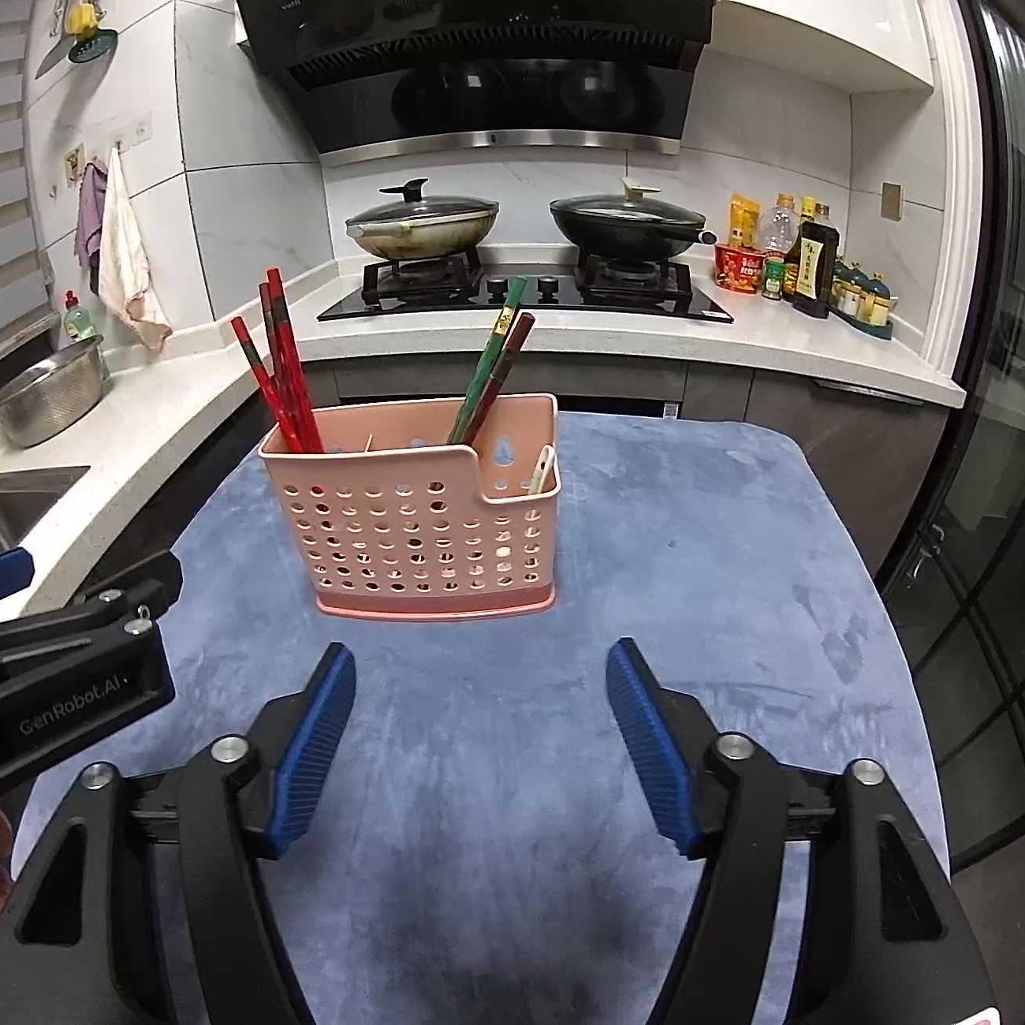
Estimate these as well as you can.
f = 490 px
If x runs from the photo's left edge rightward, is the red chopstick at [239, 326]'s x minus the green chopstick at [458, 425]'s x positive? No
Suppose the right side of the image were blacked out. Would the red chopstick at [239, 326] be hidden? No
